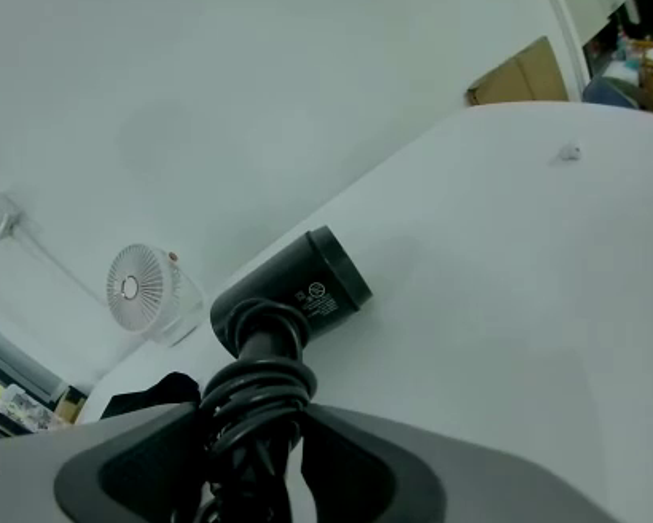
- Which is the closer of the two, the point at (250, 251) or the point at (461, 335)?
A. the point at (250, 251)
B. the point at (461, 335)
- B.
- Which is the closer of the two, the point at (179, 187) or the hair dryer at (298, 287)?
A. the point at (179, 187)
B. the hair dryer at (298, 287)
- B.
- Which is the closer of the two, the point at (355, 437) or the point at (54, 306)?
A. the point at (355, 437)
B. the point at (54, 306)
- A.
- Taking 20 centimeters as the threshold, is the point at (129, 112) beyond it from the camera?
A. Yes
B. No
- A.
